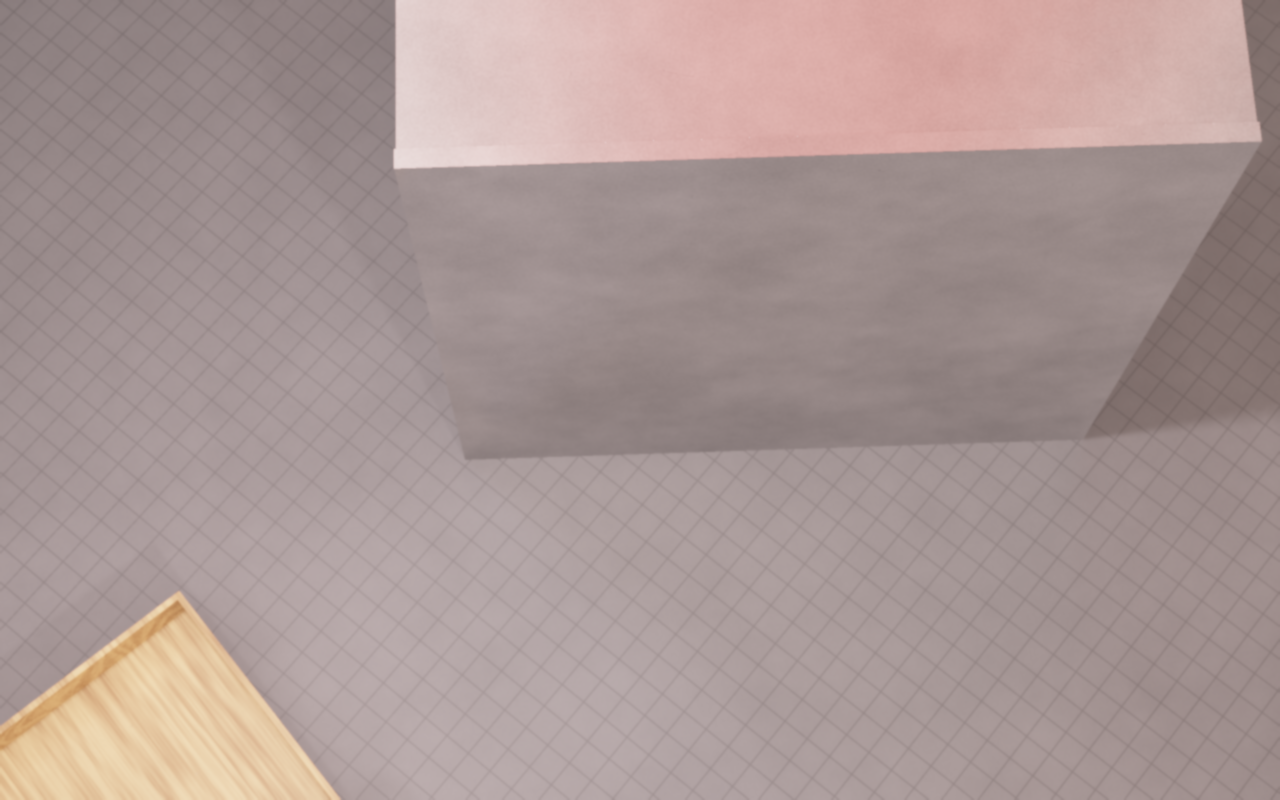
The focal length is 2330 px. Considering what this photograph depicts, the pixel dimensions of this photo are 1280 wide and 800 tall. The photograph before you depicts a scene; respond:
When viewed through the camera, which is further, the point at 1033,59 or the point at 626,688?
the point at 626,688

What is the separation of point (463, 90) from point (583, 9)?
0.145 ft

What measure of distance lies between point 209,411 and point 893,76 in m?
0.38

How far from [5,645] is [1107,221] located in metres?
0.47

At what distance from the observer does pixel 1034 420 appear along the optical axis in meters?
0.93

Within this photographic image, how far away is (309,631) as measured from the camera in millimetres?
929

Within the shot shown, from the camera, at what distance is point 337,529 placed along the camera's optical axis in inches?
37.08

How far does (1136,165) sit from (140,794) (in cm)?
46.0

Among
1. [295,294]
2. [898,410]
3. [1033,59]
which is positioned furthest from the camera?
[295,294]

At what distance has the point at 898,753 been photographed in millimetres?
913

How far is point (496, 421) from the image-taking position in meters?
0.91

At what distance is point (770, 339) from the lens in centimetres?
82.7

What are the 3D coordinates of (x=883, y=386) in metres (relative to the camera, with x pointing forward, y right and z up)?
(0.880, 0.092, 0.005)

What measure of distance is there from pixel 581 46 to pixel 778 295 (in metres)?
0.13

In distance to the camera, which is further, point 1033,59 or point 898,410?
point 898,410

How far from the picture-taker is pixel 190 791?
90.5cm

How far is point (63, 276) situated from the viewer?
977 mm

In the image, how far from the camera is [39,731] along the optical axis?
0.91m

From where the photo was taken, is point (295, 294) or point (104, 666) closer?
point (104, 666)

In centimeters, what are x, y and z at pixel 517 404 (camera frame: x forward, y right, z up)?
(88.6, -4.7, -0.2)

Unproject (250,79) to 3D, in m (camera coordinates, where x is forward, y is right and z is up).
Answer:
(1.006, -0.168, 0.139)

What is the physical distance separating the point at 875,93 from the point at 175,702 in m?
0.40

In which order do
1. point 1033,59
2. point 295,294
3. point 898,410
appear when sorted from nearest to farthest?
point 1033,59 < point 898,410 < point 295,294
